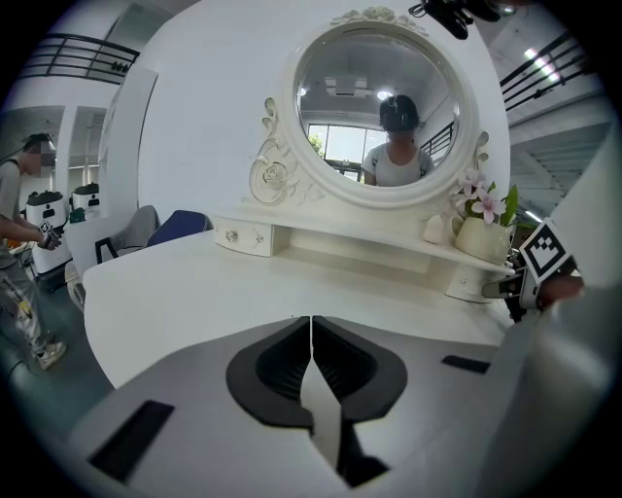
### What is the distance between the camera and the spot at (433, 197)?
(1) 452 mm (2) 278 mm
(2) 278 mm

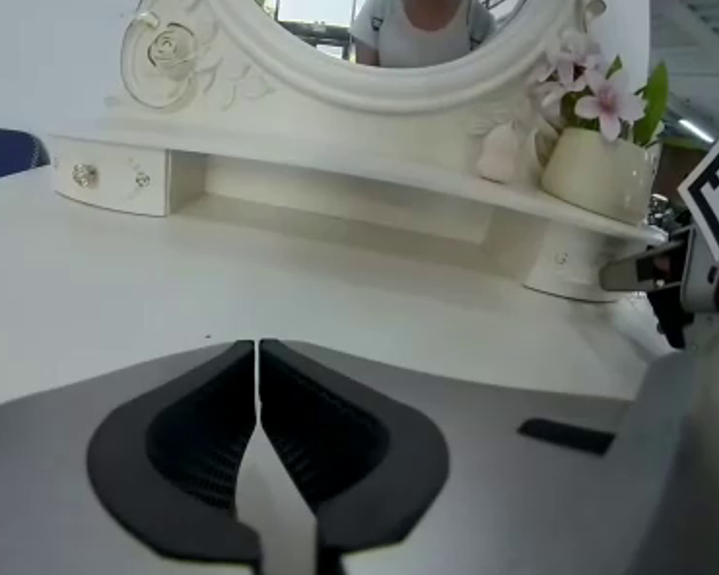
### What is the distance between the camera and the spot at (74, 74)?
(1) 412 mm (2) 1352 mm (3) 227 mm (4) 746 mm
(3) 227 mm

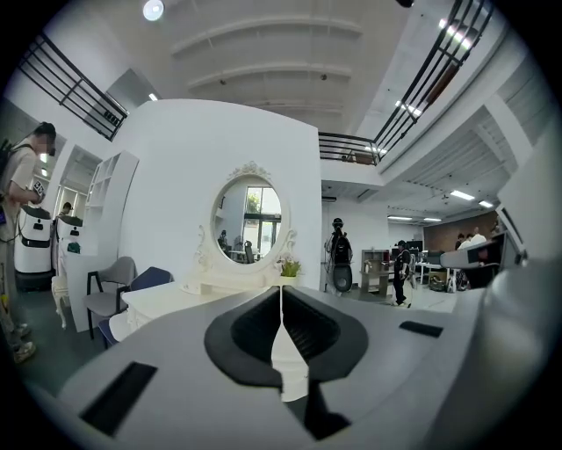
### What is the distance between the camera and the table near (168, 300)?
(1) 870 mm (2) 1520 mm (3) 498 mm (4) 285 mm
(3) 498 mm

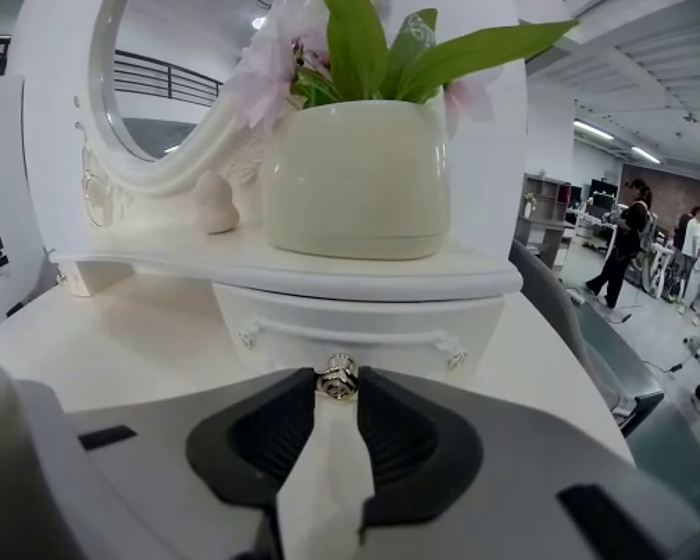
### What is the distance between the camera and the drawer near (421, 332)?
(1) 581 mm (2) 334 mm (3) 192 mm (4) 111 mm
(4) 111 mm

